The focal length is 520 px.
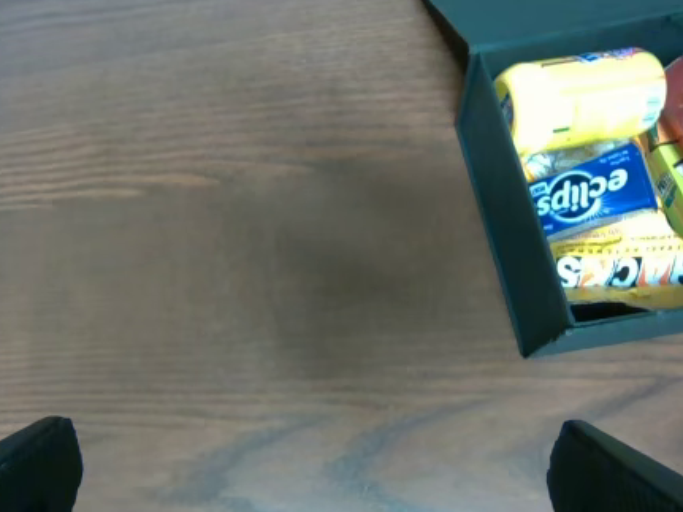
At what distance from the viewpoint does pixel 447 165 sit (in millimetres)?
389

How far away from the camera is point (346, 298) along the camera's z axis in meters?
0.357

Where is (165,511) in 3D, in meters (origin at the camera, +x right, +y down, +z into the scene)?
(-0.112, 0.162, 0.316)

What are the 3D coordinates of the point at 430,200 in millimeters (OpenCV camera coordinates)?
(64, -40, 379)

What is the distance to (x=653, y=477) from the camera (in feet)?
0.236

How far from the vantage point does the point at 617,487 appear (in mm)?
77

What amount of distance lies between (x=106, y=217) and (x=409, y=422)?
0.895 feet

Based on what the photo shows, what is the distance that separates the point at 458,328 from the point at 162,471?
8.48 inches

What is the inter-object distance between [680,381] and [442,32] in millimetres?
309

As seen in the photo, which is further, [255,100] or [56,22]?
[56,22]

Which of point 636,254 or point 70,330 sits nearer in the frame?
point 636,254

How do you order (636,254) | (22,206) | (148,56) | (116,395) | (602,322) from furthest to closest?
(148,56) → (22,206) → (116,395) → (636,254) → (602,322)

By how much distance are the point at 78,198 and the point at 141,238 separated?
0.069 m

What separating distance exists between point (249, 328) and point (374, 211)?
123mm

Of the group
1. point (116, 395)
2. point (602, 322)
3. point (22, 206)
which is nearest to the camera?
point (602, 322)

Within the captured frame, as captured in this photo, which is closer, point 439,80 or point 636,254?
point 636,254

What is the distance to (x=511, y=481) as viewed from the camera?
31.1 centimetres

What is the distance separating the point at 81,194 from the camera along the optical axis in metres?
0.403

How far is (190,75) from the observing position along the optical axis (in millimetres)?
437

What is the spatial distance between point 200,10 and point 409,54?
0.644 feet

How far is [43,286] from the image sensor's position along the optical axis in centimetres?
37.7

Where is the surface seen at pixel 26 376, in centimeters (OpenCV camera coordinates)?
(-22.7, 8.7, 35.3)

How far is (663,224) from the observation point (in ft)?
1.041
